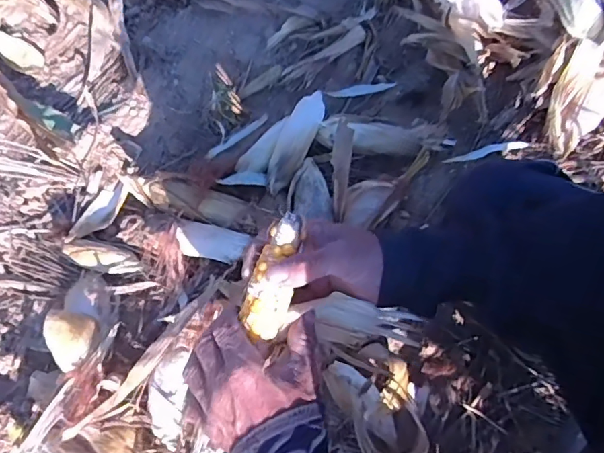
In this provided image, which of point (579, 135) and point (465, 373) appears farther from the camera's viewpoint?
point (579, 135)

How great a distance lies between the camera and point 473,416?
2.587ft

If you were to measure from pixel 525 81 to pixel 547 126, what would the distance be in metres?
0.13

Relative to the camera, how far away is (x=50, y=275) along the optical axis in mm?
935

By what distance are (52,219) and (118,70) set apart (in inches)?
14.64

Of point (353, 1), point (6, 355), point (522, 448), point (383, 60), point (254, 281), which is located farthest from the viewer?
point (353, 1)

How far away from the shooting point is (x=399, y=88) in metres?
1.02

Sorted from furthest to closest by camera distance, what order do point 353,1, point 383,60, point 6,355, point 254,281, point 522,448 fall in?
point 353,1
point 383,60
point 6,355
point 522,448
point 254,281

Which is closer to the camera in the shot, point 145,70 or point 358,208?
point 358,208

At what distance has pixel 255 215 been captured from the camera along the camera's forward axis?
0.87 m

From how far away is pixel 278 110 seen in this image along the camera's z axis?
1.05m

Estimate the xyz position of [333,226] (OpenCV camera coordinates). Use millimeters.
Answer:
(28, 0, 426)

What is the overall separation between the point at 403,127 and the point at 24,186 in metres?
0.78

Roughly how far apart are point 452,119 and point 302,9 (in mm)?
436

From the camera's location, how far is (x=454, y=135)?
96.7 centimetres

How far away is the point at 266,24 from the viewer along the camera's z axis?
3.706ft

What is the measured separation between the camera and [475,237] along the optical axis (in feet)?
1.41

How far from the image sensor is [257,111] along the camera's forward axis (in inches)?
41.51

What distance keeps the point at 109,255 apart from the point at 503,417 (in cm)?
72.4

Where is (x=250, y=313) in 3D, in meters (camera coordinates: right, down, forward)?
(-0.042, 0.072, 0.406)

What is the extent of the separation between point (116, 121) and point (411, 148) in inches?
24.34

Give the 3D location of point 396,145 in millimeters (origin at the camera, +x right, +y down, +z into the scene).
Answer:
(176, -151, 918)
